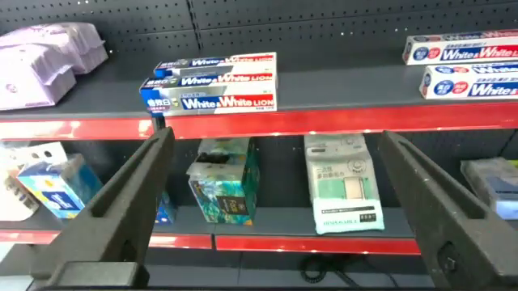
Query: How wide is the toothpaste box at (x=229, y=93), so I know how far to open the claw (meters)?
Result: 0.061 meters.
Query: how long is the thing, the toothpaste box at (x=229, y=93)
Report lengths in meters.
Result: 0.218 meters.
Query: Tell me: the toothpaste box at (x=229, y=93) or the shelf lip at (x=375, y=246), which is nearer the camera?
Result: The toothpaste box.
